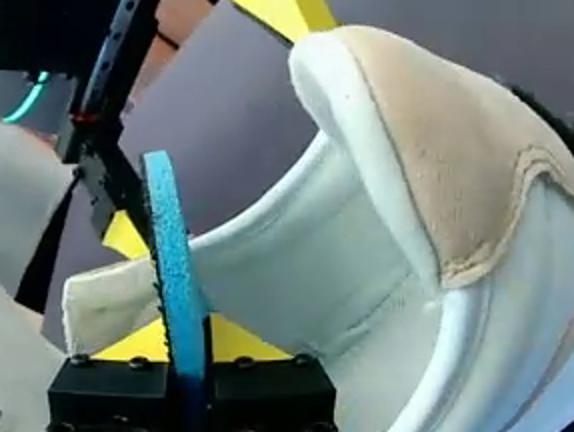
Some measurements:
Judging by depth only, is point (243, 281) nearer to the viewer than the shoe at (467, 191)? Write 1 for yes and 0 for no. 0
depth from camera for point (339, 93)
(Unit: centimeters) 6.9 cm
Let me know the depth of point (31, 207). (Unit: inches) 30.5 in
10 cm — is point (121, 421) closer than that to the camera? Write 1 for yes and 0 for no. 1
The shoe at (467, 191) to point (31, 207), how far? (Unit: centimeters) 90.8 cm
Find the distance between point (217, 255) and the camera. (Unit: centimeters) 12.2 cm
